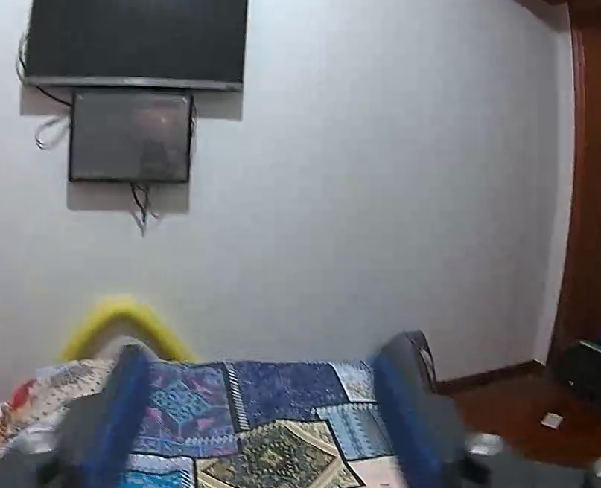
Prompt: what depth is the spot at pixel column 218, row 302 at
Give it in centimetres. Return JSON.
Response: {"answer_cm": 160.4}

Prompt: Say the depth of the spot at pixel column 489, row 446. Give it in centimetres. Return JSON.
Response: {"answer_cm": 7.3}

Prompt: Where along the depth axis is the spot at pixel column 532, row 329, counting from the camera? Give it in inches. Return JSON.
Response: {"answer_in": 88.7}

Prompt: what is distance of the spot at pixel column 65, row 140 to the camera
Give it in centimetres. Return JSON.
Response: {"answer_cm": 132.9}

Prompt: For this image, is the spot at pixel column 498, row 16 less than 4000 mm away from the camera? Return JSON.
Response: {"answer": true}

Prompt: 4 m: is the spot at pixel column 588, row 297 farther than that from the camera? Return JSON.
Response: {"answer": false}

